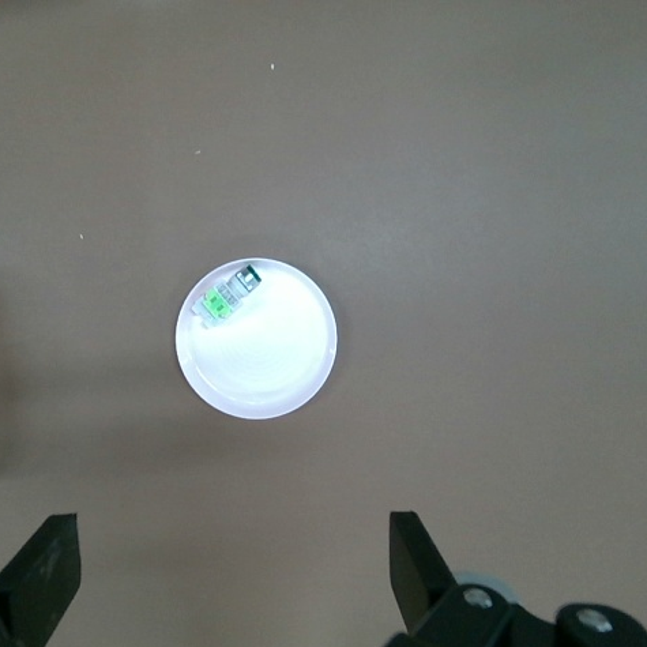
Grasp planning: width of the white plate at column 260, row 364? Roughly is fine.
Probably around 0.19m.
